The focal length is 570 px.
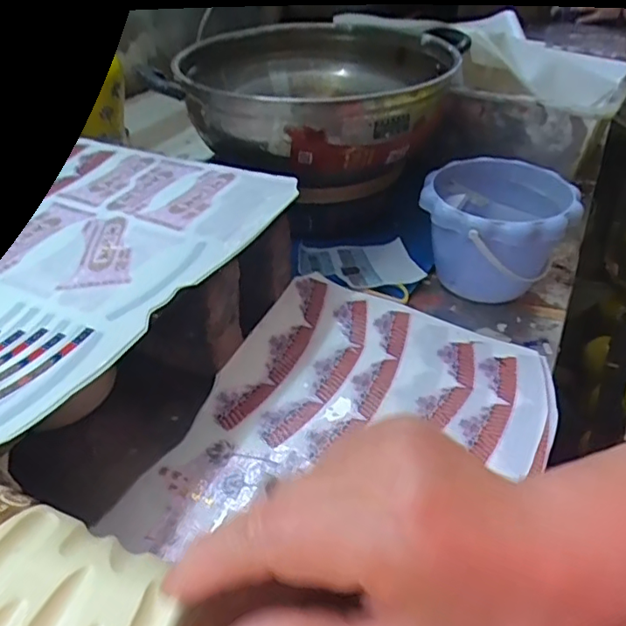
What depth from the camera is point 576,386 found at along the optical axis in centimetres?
110.2

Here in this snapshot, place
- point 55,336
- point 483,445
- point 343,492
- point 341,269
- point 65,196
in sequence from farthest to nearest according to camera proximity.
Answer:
point 341,269 → point 65,196 → point 483,445 → point 55,336 → point 343,492

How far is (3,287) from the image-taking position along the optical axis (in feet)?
1.410

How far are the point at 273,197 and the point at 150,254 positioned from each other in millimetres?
128

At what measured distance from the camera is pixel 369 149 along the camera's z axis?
0.581 m

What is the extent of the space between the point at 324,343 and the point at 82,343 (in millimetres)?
255

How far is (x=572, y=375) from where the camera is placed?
3.719 feet

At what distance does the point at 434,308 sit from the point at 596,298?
474 mm

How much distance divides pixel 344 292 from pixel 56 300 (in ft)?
0.982

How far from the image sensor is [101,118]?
700 mm

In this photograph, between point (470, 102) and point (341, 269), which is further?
point (470, 102)

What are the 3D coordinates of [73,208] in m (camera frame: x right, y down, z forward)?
(-0.222, -0.097, 0.524)

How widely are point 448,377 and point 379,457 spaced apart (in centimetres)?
37.1

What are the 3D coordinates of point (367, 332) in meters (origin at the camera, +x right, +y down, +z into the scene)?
(0.056, 0.020, 0.580)

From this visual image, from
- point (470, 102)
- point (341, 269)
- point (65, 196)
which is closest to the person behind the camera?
point (65, 196)

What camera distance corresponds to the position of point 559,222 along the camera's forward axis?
54.1 centimetres

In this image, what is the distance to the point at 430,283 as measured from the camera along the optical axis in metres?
0.665

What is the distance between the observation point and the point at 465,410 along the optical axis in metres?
0.498

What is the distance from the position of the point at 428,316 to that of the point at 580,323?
2.339 ft

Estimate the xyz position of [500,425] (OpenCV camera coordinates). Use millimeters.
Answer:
(163, 98, 491)

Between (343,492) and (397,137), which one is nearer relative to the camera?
(343,492)

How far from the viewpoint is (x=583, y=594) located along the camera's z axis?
18.4cm

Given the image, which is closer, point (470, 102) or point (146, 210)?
point (146, 210)
